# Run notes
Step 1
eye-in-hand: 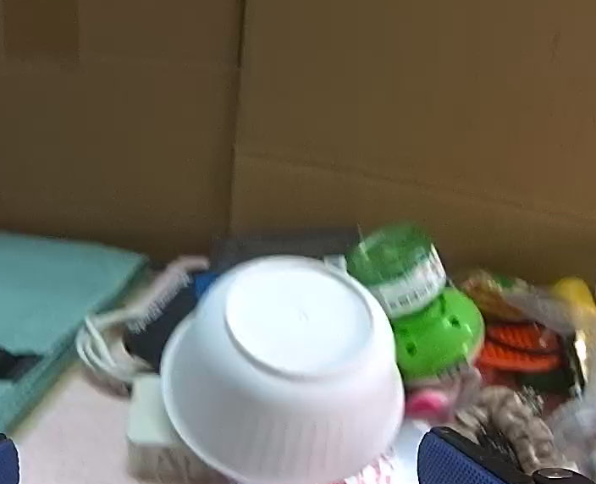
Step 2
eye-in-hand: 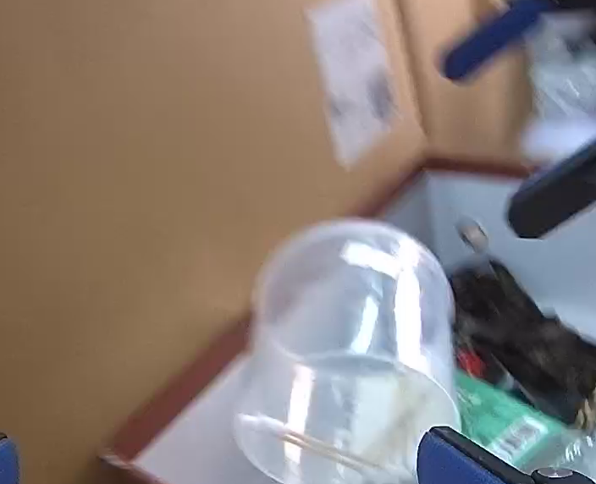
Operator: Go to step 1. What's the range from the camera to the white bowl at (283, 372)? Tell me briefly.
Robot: Close to 24.8 cm.
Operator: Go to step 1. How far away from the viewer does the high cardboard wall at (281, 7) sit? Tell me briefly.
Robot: The high cardboard wall at (281, 7) sits about 41.3 cm away.
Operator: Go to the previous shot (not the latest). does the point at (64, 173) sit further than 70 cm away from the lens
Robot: Nope.
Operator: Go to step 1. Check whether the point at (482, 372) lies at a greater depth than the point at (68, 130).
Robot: Nope.
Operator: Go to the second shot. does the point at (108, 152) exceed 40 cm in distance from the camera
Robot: Nope.
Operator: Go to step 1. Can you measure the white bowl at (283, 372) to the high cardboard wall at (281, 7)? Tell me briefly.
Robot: roughly 26.9 cm
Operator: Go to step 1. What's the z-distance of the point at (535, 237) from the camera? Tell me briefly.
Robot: Depth: 44.2 cm.
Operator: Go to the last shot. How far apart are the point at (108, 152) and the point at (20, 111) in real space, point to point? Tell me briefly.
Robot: Best guess: 4.7 cm.
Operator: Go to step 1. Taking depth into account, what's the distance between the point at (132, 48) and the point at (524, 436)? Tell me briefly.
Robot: That's roughly 36.5 cm.
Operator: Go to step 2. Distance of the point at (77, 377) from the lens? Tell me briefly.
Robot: That's 26.1 cm.
